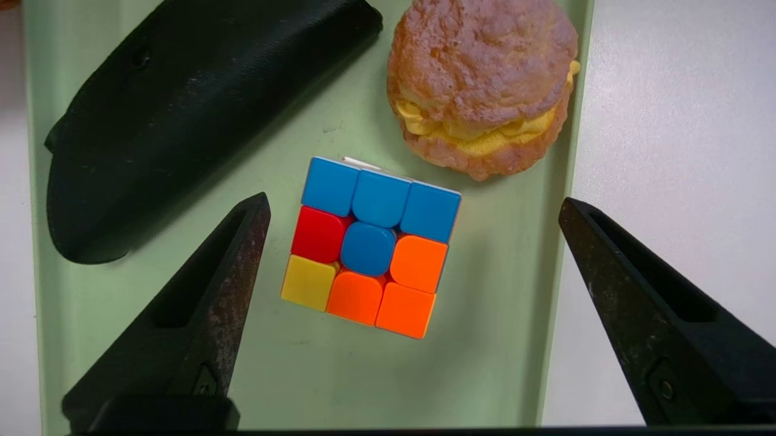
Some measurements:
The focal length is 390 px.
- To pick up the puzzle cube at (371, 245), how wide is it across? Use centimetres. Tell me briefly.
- The puzzle cube at (371, 245) has a width of 5.5 cm.
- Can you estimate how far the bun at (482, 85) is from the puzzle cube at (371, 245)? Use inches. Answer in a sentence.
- The vector from the puzzle cube at (371, 245) to the bun at (482, 85) has a length of 2.6 in.
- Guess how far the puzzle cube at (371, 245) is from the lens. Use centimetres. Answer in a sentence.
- The puzzle cube at (371, 245) has a depth from the camera of 14.1 cm.
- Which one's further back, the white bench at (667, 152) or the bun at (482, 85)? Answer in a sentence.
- Of the white bench at (667, 152) and the bun at (482, 85), the camera is farther from the white bench.
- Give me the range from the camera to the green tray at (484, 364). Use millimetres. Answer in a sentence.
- The green tray at (484, 364) lies at roughly 197 mm from the camera.
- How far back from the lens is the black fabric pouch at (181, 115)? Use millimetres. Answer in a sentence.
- Relative to the camera, the black fabric pouch at (181, 115) sits at a depth of 161 mm.
